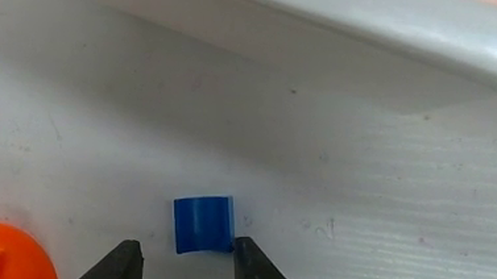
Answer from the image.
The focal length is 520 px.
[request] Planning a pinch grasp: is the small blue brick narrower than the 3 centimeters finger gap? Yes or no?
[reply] Yes
